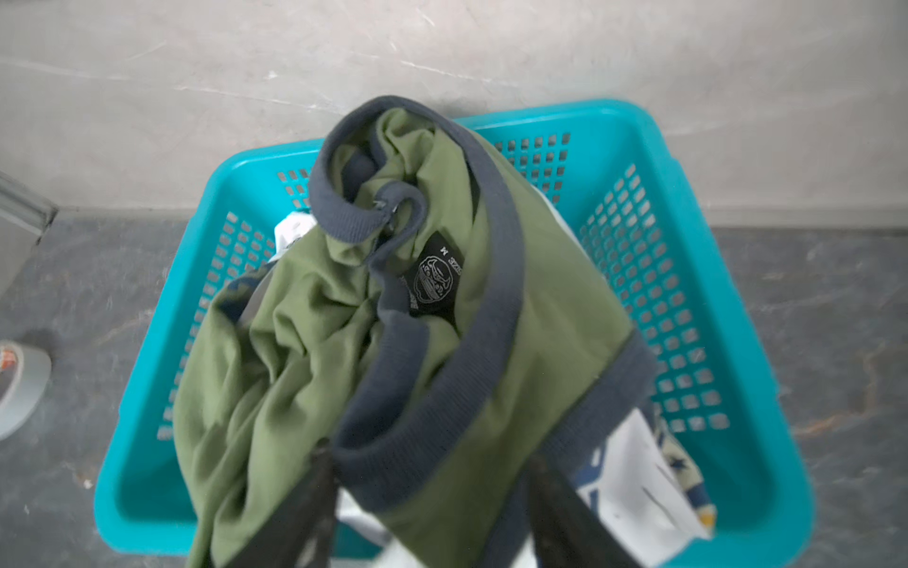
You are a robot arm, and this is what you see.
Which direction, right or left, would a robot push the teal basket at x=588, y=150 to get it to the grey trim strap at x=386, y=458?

left

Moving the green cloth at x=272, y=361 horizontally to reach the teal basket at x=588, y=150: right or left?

right

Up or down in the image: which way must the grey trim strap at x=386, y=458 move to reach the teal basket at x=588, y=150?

up

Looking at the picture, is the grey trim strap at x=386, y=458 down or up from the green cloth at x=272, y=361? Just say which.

down

